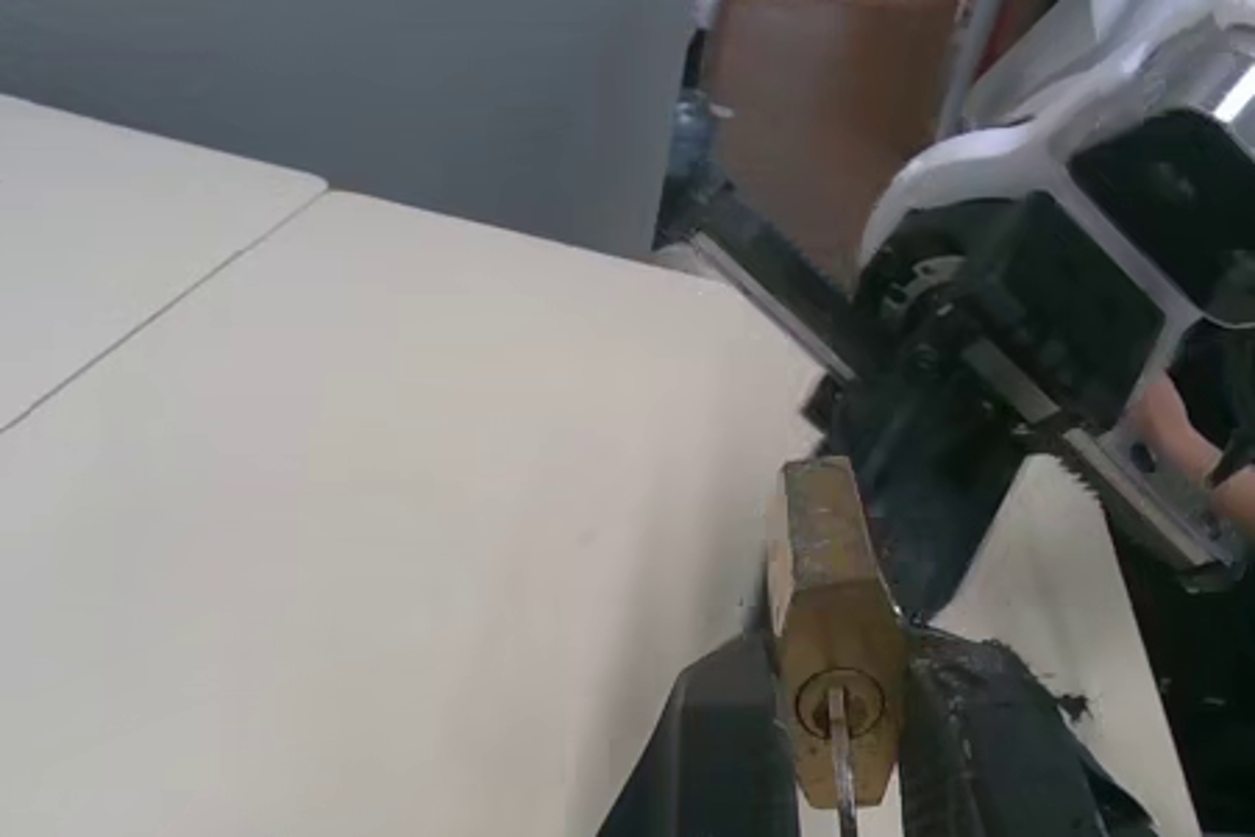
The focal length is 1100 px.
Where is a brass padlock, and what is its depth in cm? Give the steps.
Pixel: (833, 660)
Opposite edges: (776, 642), (900, 625)
Span in the image = sqrt((900 - 776)^2 + (642 - 625)^2) = 125 px
Physical span ≈ 1.1 cm
Distance from the camera = focal length * physical span / span in the image = 1100 * 1.1 / 125 = 9.7 cm
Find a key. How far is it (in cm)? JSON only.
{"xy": [847, 791], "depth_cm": 9.4}
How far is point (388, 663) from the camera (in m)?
0.292
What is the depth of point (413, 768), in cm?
26.7
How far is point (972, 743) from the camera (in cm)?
7.5
